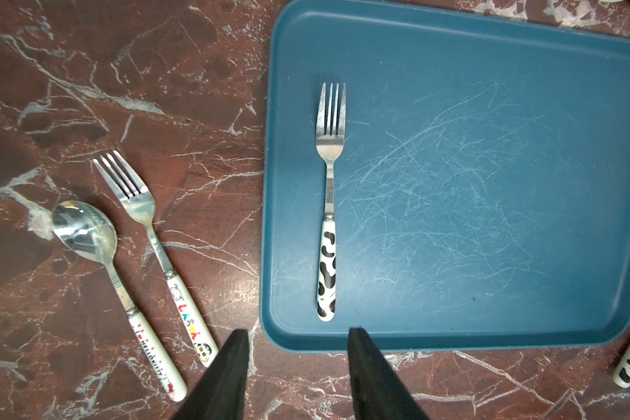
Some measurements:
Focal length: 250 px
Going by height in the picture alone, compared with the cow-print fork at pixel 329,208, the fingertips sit lower.
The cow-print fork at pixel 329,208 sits 11.7 cm from the gripper's fingertips.
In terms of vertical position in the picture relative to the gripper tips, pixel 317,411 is further down.
